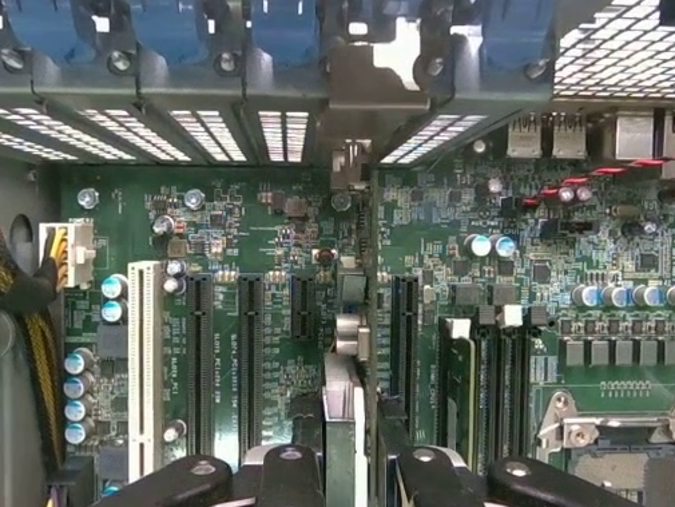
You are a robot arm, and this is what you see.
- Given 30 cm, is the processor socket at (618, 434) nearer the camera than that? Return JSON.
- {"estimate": true}
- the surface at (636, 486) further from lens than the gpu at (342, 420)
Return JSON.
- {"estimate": true}
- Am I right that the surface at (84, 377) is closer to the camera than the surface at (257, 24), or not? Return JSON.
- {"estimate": false}
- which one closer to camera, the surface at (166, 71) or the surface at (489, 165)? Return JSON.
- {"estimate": "surface at (166, 71)"}
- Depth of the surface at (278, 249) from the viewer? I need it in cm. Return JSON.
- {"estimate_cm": 21.0}
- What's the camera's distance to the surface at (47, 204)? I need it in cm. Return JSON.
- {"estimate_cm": 19.9}
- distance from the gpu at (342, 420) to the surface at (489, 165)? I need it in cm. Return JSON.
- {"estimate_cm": 12.9}
